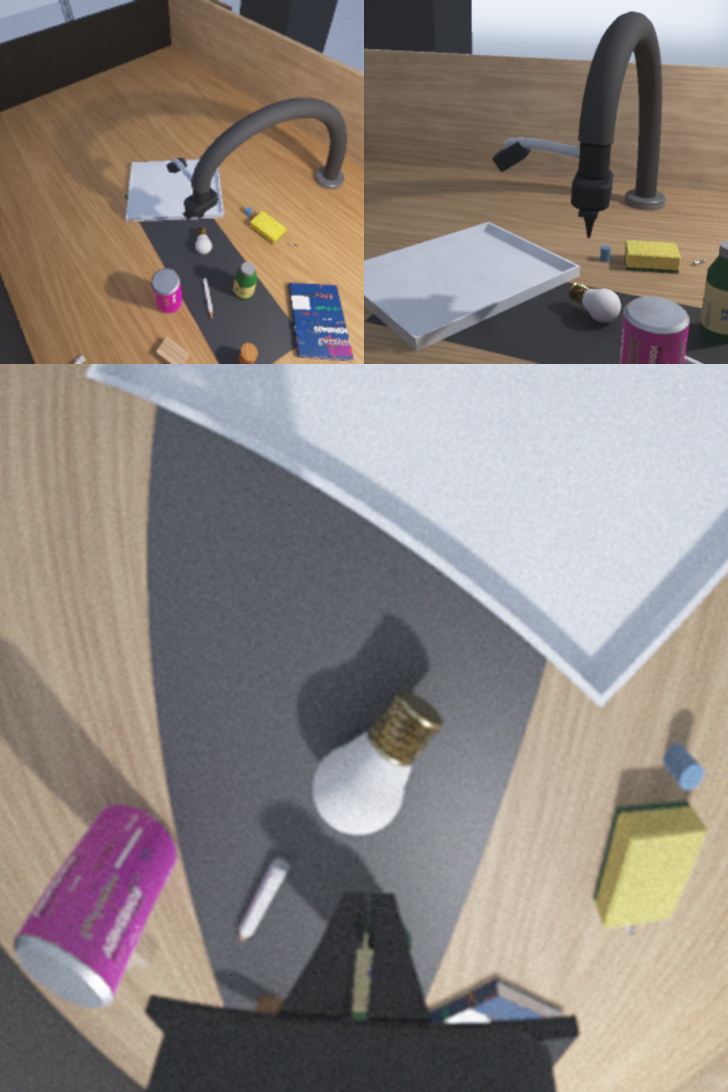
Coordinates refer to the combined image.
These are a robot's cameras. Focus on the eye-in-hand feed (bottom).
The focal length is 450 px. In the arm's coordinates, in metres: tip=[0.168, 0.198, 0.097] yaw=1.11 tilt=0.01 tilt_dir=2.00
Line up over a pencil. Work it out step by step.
Pencil: at (262, 898)
Where the gripper would land: (382, 754)
Gap right in the image ≈ -0.085 m
Gap up in the image ≈ -0.129 m
Image right, in the arm's axes = (cos(yaw), sin(yaw)) = (cos(1.11), sin(1.11)) = (0.445, 0.896)
Image up, in the arm's axes = (-sin(yaw), cos(yaw)) = (-0.896, 0.445)
Move = gap right * image right + gap up * image up = -0.085 * (0.445, 0.896) + (-0.129) * (-0.896, 0.445) = (0.078, -0.134) m
New position = tip + move = (0.168, 0.198) + (0.078, -0.134) = (0.246, 0.064) m
Length of the move = sqrt(0.078^2 + (-0.134)^2) = 0.155 m
Lined up to begin with (within 0.02 m)? 0.155 >= 0.02, so no
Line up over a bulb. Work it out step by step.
Bulb: at (375, 766)
Where the gripper would land: (382, 754)
Gap right in the image ≈ -0.003 m
Gap up in the image ≈ -0.006 m
Image right, in the arm's axes = (cos(yaw), sin(yaw)) = (cos(1.11), sin(1.11)) = (0.445, 0.896)
Image up, in the arm's axes = (-sin(yaw), cos(yaw)) = (-0.896, 0.445)
Move = gap right * image right + gap up * image up = -0.003 * (0.445, 0.896) + (-0.006) * (-0.896, 0.445) = (0.004, -0.005) m
New position = tip + move = (0.168, 0.198) + (0.004, -0.005) = (0.172, 0.193) m
Length of the move = sqrt(0.004^2 + (-0.005)^2) = 0.006 m
Lined up to begin with (within 0.02 m)? 0.006 < 0.02, so yes
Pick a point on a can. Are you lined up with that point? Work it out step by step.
Can: at (98, 907)
Where the gripper would land: (382, 754)
Gap right in the image ≈ -0.153 m
Gap up in the image ≈ -0.066 m
Image right, in the arm's axes = (cos(yaw), sin(yaw)) = (cos(1.11), sin(1.11)) = (0.445, 0.896)
Image up, in the arm's axes = (-sin(yaw), cos(yaw)) = (-0.896, 0.445)
Move = gap right * image right + gap up * image up = -0.153 * (0.445, 0.896) + (-0.066) * (-0.896, 0.445) = (-0.009, -0.166) m
New position = tip + move = (0.168, 0.198) + (-0.009, -0.166) = (0.159, 0.032) m
Length of the move = sqrt((-0.009)^2 + (-0.166)^2) = 0.166 m
Lined up (within 0.02 m)? 0.166 >= 0.02, so no
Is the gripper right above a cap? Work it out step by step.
Cap: at (683, 766)
Where the gripper would land: (382, 754)
Gap right in the image ≈ 0.167 m
Gap up in the image ≈ -0.010 m
Image right, in the arm's axes = (cos(yaw), sin(yaw)) = (cos(1.11), sin(1.11)) = (0.445, 0.896)
Image up, in the arm's axes = (-sin(yaw), cos(yaw)) = (-0.896, 0.445)
Move = gap right * image right + gap up * image up = 0.167 * (0.445, 0.896) + (-0.010) * (-0.896, 0.445) = (0.083, 0.145) m
New position = tip + move = (0.168, 0.198) + (0.083, 0.145) = (0.251, 0.343) m
Length of the move = sqrt(0.083^2 + 0.145^2) = 0.167 m
Lined up (within 0.02 m)? 0.167 >= 0.02, so no
